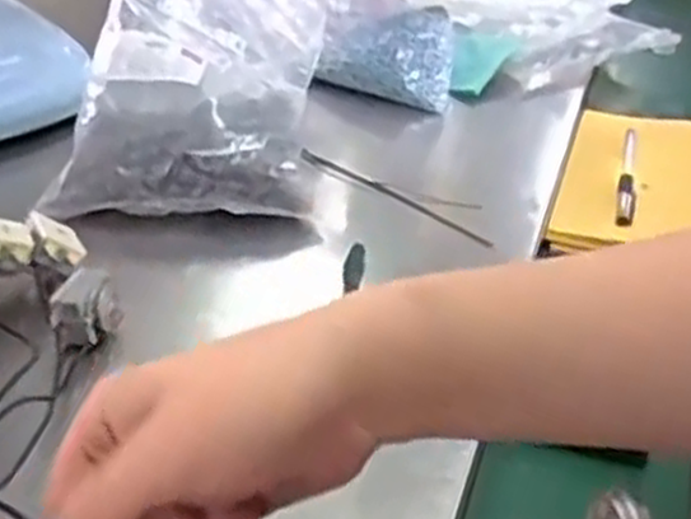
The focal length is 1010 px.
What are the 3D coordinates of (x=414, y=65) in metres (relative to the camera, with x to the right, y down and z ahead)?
(0.055, -0.155, 0.800)

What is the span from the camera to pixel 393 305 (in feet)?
1.10

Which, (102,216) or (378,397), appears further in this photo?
(102,216)

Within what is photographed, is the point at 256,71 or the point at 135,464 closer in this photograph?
the point at 135,464

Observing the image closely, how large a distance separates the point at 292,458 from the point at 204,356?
4.3 cm

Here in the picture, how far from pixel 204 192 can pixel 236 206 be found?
22mm

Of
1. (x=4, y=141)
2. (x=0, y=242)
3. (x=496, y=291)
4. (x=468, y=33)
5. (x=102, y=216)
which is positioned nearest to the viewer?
(x=496, y=291)

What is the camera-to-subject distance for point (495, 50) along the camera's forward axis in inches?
34.11

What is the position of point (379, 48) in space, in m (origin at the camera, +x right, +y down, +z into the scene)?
(0.028, -0.169, 0.804)

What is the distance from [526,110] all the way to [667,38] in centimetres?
22.9

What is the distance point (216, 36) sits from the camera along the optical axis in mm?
729

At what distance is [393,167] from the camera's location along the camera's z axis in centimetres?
81.3

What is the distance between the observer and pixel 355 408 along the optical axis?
33.1cm

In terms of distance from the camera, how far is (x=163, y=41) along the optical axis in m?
0.69

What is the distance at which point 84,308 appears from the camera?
20.78 inches

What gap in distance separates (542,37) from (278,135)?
0.35 meters

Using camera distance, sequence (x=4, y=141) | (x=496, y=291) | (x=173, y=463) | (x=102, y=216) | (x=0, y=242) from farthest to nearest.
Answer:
(x=4, y=141) > (x=102, y=216) > (x=0, y=242) > (x=496, y=291) > (x=173, y=463)

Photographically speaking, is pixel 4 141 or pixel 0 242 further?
pixel 4 141

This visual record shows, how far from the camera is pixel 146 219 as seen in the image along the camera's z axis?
2.103 feet

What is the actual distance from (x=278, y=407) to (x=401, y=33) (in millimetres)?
549

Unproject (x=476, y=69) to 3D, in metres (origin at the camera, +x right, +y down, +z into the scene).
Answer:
(0.110, -0.159, 0.836)

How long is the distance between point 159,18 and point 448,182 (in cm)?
26.2

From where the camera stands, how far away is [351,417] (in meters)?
0.33
